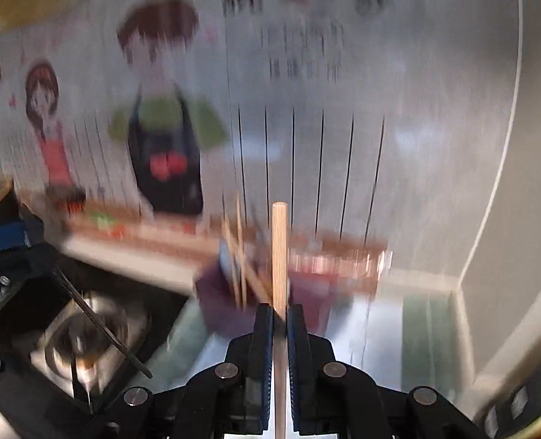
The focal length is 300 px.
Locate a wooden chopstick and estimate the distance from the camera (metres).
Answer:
(279,255), 0.127 metres

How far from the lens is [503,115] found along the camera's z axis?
28.4 cm

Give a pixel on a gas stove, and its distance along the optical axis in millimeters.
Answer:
(84,341), 380 millimeters

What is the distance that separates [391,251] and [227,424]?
44.1 cm

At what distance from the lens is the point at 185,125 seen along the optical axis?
44.6 centimetres

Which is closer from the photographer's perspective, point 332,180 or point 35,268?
point 35,268

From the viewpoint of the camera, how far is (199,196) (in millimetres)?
513

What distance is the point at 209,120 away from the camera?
0.431 m

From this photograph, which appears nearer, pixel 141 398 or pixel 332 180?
pixel 141 398

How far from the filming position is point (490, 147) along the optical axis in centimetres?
31.3

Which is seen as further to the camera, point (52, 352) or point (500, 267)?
point (52, 352)

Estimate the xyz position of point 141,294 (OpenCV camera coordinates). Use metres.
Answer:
(-0.247, 0.140, 0.513)

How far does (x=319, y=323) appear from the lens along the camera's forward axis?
1.108 ft

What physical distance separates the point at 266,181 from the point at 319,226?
112mm

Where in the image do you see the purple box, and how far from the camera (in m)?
(223,307), 0.382 m

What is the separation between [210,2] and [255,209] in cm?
34.1

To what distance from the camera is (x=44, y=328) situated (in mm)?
420

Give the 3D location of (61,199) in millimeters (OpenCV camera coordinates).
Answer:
(-581, -65, 669)

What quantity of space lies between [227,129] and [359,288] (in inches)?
13.49

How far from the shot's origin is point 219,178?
48.1 cm
